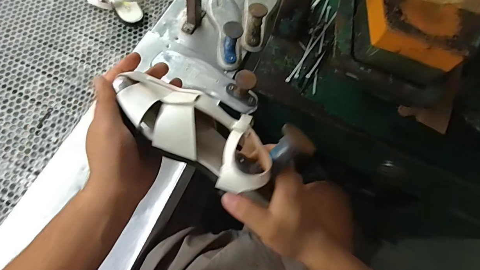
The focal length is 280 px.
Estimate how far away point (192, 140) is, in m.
0.300
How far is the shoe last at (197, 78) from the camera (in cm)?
61.6
